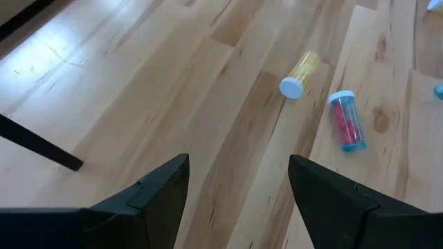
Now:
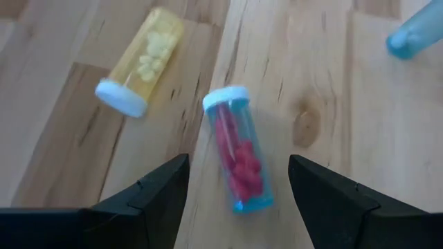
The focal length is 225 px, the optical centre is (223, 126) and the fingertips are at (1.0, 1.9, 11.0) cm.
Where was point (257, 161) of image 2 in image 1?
[357, 128]
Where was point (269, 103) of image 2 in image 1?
[360, 107]
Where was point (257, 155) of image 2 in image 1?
[356, 126]
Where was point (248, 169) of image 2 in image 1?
[352, 130]
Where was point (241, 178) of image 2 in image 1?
[349, 133]
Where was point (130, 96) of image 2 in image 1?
[300, 85]
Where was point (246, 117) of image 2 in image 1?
[349, 109]
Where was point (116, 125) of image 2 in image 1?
[281, 102]
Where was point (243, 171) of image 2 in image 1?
[350, 130]
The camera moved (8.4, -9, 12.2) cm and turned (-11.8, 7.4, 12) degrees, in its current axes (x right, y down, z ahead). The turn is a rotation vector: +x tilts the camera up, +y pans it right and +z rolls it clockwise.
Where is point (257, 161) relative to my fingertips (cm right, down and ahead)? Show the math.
In image 1: (357, 128)
Lens distortion: small
Corrected for the turn = (357, 128) rotated by (11.8, -7.4, -12) degrees = (317, 58)
Disparity in y = 58 - 161 = -103 px
Pixels from centre = 58 - 126 = -68 px
Depth = (focal length * move down - pixels from centre * move ahead) / disparity = (225 * (-9) - (-68) * 12.2) / (-103) = (-2025 - (-829.6)) / (-103) = -1195.4 / (-103) = 11.6 cm
Right of the camera = (x - centre x) * depth / focal length = (257 - 223) * 11.6 / 225 = 1.8 cm
Down from the camera = (y - centre y) * depth / focal length = (161 - 126) * 11.6 / 225 = 1.8 cm
Offset = (right, down, depth) - fingertips = (1.8, 1.8, 11.6) - (1.0, 1.9, 11.0) = (0.8, -0.1, 0.6) cm
Would closing now pinch that exact spot? maybe
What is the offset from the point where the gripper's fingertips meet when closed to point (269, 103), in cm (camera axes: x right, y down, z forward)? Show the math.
In image 1: (360, 107)
Lens distortion: small
Corrected for the turn = (360, 107) rotated by (11.8, -7.4, -12) degrees = (317, 37)
Disparity in y = 37 - 103 = -66 px
Pixels from centre = 37 - 126 = -89 px
Depth = (focal length * move down - pixels from centre * move ahead) / disparity = (225 * (-9) - (-89) * 12.2) / (-66) = (-2025 - (-1085.8)) / (-66) = -939.2 / (-66) = 14.2 cm
Right of the camera = (x - centre x) * depth / focal length = (269 - 223) * 14.2 / 225 = 2.9 cm
Down from the camera = (y - centre y) * depth / focal length = (103 - 126) * 14.2 / 225 = -1.5 cm
Offset = (right, down, depth) - fingertips = (2.9, -1.5, 14.2) - (1.0, 1.9, 11.0) = (1.9, -3.4, 3.2) cm
Would closing now pinch that exact spot? no
